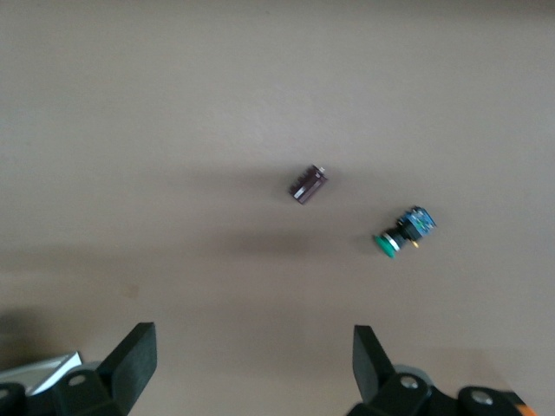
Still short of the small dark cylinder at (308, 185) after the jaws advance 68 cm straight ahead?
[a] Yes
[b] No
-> b
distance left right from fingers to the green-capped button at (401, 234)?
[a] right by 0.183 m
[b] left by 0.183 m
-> a
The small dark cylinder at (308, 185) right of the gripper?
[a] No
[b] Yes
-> b
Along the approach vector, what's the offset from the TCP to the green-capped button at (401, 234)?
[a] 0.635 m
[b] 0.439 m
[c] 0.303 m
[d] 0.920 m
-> c
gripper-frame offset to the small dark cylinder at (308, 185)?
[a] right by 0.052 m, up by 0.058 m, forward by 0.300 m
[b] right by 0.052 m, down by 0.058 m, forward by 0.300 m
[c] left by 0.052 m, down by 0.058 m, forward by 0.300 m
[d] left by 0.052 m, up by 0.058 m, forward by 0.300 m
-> a
